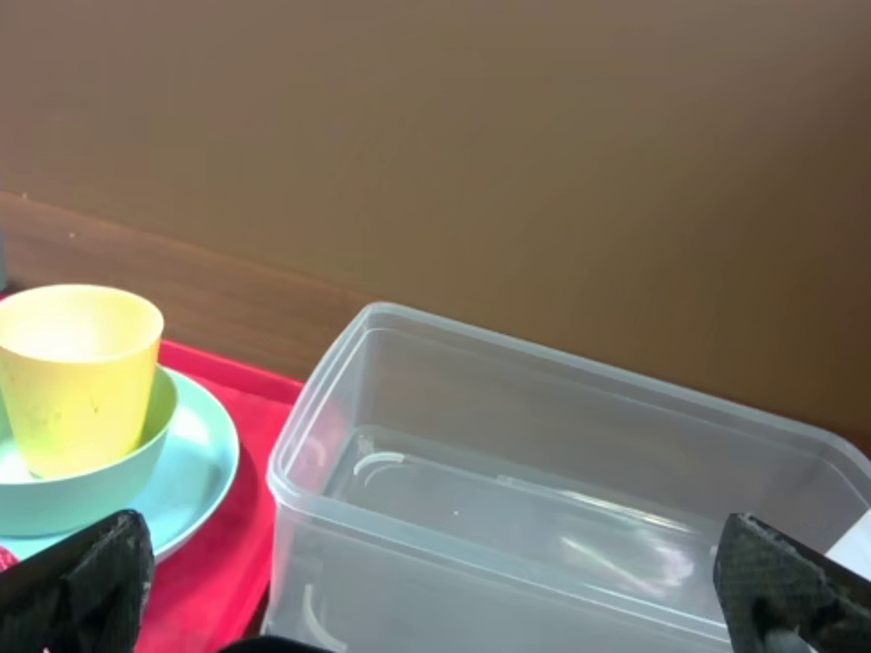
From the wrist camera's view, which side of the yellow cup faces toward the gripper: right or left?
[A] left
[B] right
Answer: [B]
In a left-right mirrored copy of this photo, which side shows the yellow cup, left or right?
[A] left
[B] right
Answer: [B]
